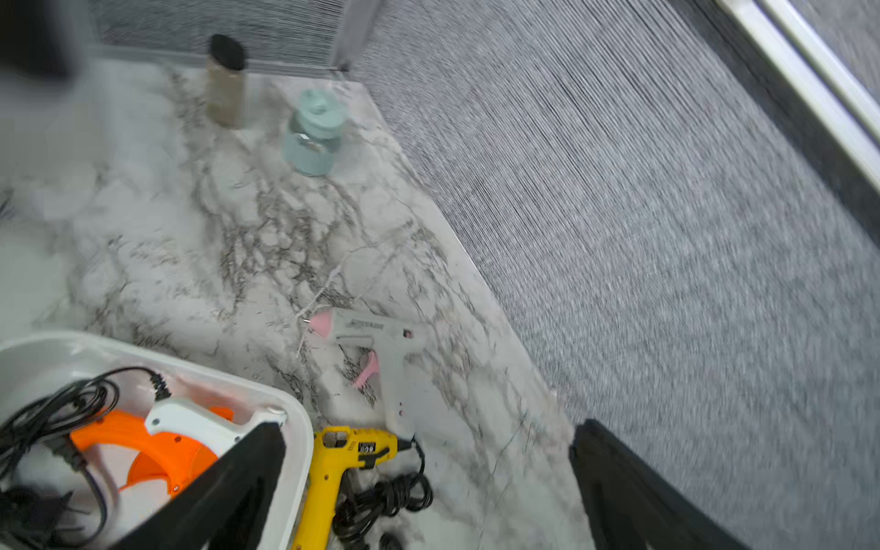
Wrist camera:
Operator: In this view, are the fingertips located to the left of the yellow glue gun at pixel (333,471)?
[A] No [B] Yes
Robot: A
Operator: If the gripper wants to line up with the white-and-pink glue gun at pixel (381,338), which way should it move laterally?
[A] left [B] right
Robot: A
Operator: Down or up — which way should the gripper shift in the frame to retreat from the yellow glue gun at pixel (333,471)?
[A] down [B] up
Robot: B
